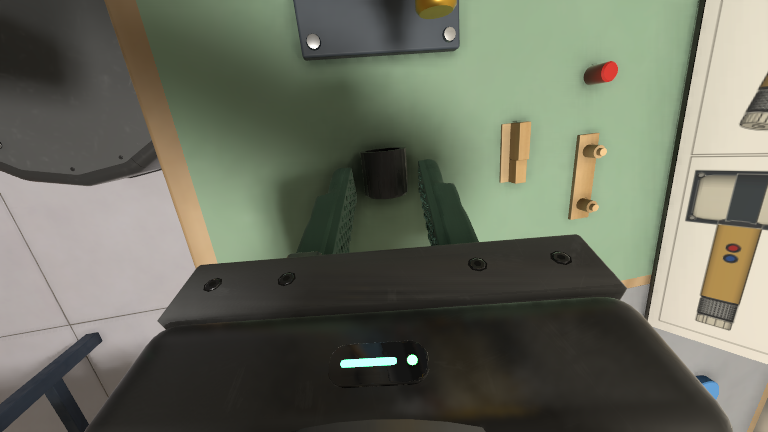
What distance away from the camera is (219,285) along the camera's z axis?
7.5cm

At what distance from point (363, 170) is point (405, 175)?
2.5cm

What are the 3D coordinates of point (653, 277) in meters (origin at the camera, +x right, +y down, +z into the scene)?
(0.245, 0.056, 0.250)

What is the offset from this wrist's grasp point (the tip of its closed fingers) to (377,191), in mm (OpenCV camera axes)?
(-5, 8, -4)

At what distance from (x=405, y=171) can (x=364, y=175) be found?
0.024 meters

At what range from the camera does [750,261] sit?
201 millimetres

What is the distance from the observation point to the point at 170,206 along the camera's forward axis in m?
0.879

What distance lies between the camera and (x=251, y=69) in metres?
0.151

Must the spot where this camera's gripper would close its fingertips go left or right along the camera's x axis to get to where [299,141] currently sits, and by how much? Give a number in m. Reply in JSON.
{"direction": "left", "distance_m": 0.052}

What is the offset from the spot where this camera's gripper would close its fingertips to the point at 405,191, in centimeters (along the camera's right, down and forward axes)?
(1.1, 0.7, 0.1)

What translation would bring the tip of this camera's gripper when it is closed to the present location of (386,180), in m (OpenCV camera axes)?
(0.000, 0.002, -0.007)

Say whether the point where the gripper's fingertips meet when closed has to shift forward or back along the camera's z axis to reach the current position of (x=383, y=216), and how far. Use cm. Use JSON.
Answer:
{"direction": "forward", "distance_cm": 2.7}

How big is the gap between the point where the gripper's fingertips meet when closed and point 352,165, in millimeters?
27

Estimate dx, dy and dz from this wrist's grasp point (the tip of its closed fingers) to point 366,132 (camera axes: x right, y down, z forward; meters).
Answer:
(-0.012, -0.030, 0.009)

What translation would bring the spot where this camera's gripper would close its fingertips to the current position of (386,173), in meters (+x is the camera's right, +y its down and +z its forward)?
(0.000, -0.002, -0.008)

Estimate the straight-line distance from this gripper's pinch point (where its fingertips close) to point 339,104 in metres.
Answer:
0.053

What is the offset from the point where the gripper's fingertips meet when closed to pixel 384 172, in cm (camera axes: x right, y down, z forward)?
(-0.1, -0.2, -0.8)

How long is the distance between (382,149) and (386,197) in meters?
0.034

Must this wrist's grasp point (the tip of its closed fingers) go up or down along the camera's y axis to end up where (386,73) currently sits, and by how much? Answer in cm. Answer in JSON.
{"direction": "up", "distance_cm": 6.3}

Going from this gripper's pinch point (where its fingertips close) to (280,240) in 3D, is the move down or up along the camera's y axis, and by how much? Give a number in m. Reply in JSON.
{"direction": "down", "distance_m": 0.038}
